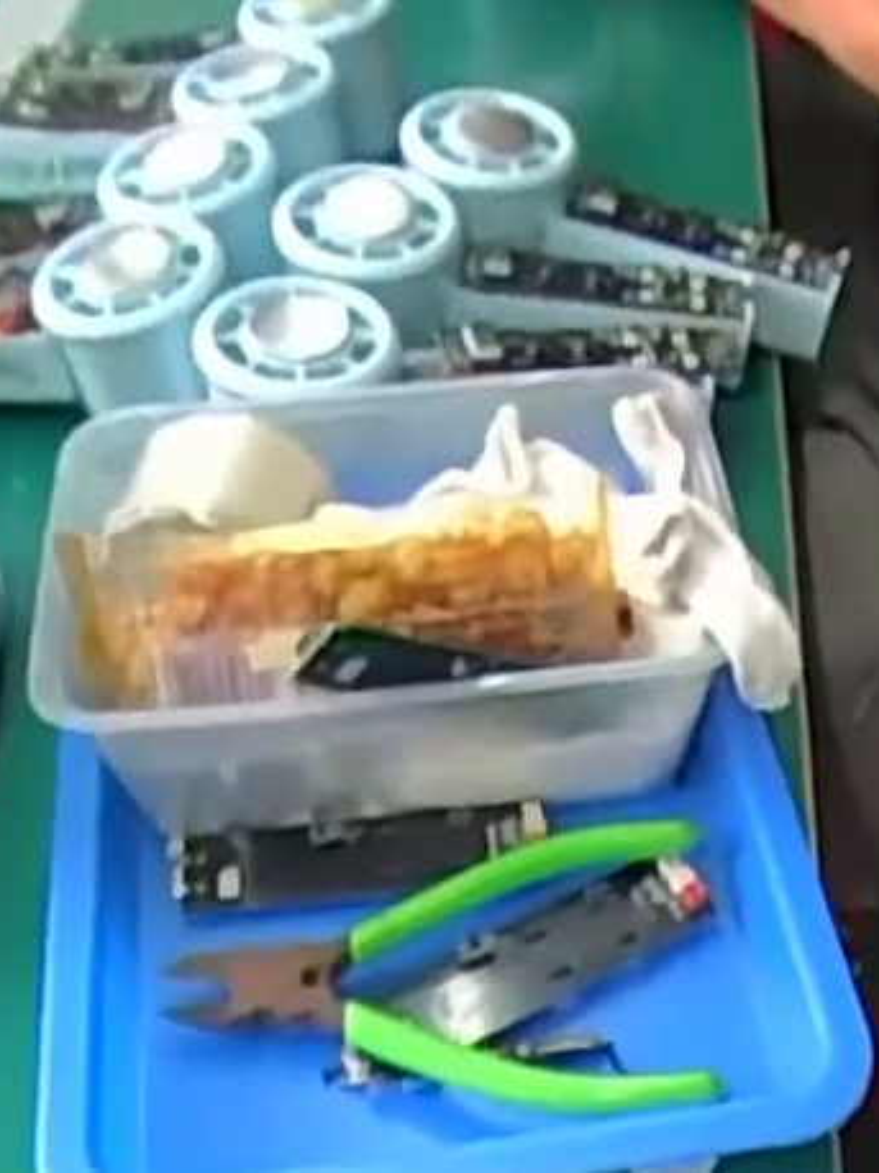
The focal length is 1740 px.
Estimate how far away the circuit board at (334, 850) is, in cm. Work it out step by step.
Edges: (169, 876), (545, 835)
Physical size across the line of sight ≈ 9.3 cm
Apparent size = √((545 − 169)² + (876 − 835)²) = 378 px
Distance from the camera = focal length × physical size / apparent size = 1740 × 9.3 / 378 = 42.8 cm
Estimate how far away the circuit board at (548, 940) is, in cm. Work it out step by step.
Edges: (412, 1019), (699, 869)
Physical size across the line of sight ≈ 7.5 cm
Apparent size = √((699 − 412)² + (1019 − 869)²) = 324 px
Distance from the camera = focal length × physical size / apparent size = 1740 × 7.5 / 324 = 40.3 cm
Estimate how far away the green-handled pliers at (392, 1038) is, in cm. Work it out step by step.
Edges: (171, 965), (722, 1090)
Physical size across the line of sight ≈ 12.7 cm
Apparent size = √((722 − 171)² + (1090 − 965)²) = 565 px
Distance from the camera = focal length × physical size / apparent size = 1740 × 12.7 / 565 = 39.1 cm
